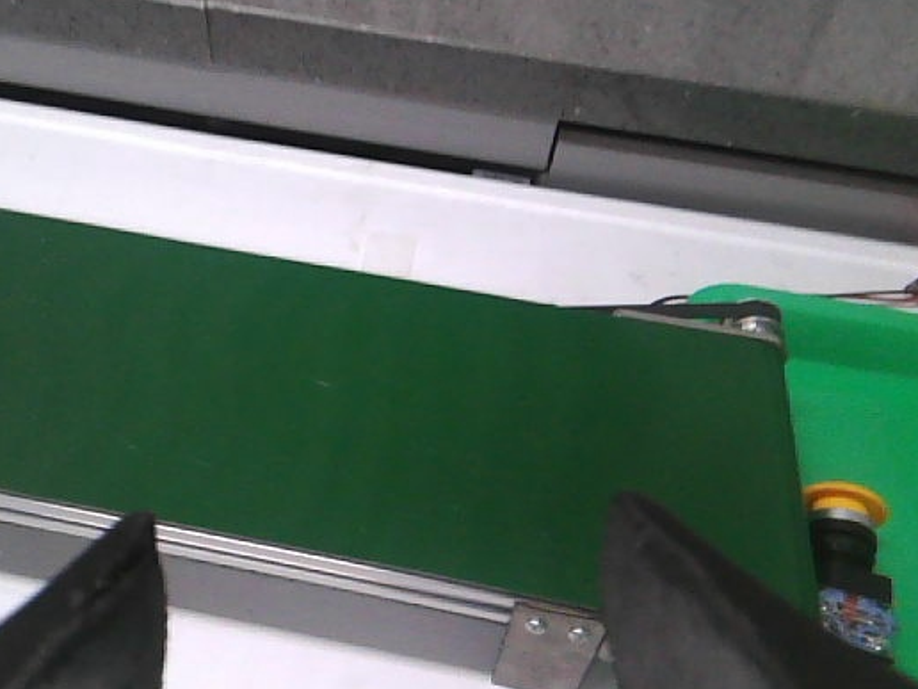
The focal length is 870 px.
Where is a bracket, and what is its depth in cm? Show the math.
Pixel: (548, 645)
Opposite edges: (505, 637), (592, 664)
Span in pixels = √((592 - 505)² + (664 - 637)²) = 91 px
Physical span ≈ 3.5 cm
Depth = focal length × physical span / span in pixels = 870 × 3.5 / 91 = 33.5 cm
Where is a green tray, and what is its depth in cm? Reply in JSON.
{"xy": [869, 387], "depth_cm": 47.8}
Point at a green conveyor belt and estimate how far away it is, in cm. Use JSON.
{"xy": [257, 387], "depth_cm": 37.6}
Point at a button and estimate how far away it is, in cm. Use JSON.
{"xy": [847, 529], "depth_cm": 38.4}
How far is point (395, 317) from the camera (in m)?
0.41
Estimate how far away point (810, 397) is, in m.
0.47
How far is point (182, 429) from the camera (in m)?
0.36
